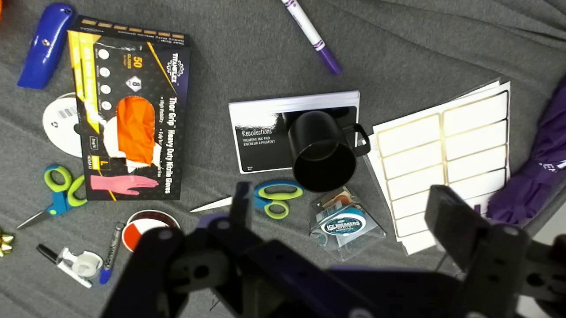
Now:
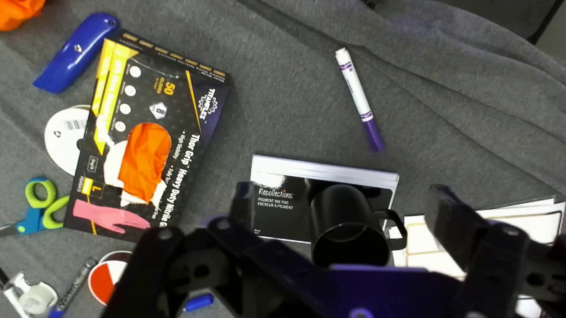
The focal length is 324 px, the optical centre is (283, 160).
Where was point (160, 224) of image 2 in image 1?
[166, 180]
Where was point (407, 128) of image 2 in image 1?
[358, 47]
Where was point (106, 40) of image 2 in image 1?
[69, 32]
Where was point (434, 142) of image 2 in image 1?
[385, 55]
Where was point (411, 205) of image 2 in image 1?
[376, 115]
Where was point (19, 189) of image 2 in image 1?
[39, 180]
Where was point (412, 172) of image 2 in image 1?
[371, 86]
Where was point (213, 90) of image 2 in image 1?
[176, 54]
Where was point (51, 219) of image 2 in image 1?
[75, 198]
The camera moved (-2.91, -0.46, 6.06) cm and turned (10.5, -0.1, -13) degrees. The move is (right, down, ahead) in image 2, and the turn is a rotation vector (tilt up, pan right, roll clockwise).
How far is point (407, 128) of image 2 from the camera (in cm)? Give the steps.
Same point in image 1: (358, 47)
Lens distortion: small
Corrected for the turn = (358, 47) rotated by (-10.5, 0.1, 13) degrees = (372, 128)
Shift in x = 372 - 407 = -35 px
Pixels from centre = 372 - 283 = 89 px
Depth = (focal length * move right - pixels from centre * move ahead) / shift = (324 * (-2.91) - 89 * 6.06) / (-35) = (-942.84 - 539.34) / (-35) = -1482.18 / (-35) = 42.3 cm
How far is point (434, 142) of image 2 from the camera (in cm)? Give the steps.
Same point in image 1: (385, 55)
Lens distortion: small
Corrected for the turn = (385, 55) rotated by (-10.5, 0.1, 13) degrees = (396, 141)
Shift in x = 396 - 434 = -38 px
Pixels from centre = 396 - 283 = 113 px
Depth = (focal length * move right - pixels from centre * move ahead) / shift = (324 * (-2.91) - 113 * 6.06) / (-38) = (-942.84 - 684.78) / (-38) = -1627.62 / (-38) = 42.8 cm
